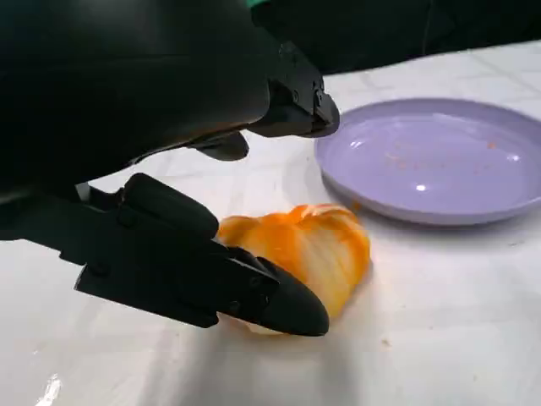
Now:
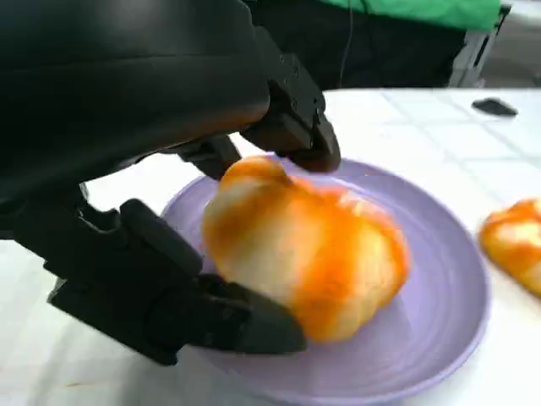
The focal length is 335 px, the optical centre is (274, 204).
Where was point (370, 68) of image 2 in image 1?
[452, 36]
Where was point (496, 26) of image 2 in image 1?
out of view
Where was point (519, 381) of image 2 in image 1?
out of view
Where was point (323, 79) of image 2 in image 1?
[405, 55]
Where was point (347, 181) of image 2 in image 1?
[444, 116]
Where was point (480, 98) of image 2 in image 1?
out of view
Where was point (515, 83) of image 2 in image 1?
out of view
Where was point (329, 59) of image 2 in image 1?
[410, 34]
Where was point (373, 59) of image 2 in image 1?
[455, 27]
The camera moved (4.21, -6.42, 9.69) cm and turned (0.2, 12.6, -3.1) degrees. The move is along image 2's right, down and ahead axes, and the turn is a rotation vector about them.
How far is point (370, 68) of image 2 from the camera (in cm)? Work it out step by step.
Match in image 1: (452, 36)
Lens distortion: small
Without the rotation = (452, 36) rotated by (-0.2, -12.6, 3.1) degrees = (374, 59)
Disparity in y = 59 - 68 = -9 px, too small to triangulate
Estimated depth ~ 77.0 cm
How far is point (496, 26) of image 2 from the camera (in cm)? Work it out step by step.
Match in image 1: out of view, so can't triangulate
Estimated depth ~ 73.5 cm
